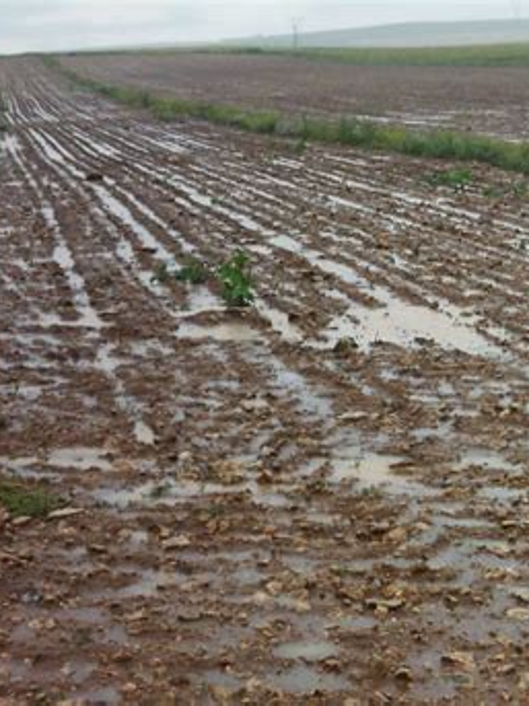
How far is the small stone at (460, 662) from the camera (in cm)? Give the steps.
Endpoints: (442, 654), (475, 666)
Physical size ≈ 15.1 cm
Size in the image = √((475 - 442)² + (666 - 654)²) = 35 px
Focal length ≈ 1050 px
Distance = focal length · physical size / size in the image = 1050 · 15.1 / 35 = 453.0 cm
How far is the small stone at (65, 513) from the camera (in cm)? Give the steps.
Endpoints: (47, 516), (83, 509)
Physical size ≈ 20.9 cm
Size in the image = √((83 - 47)² + (516 - 509)²) = 37 px
Distance = focal length · physical size / size in the image = 1050 · 20.9 / 37 = 593.1 cm
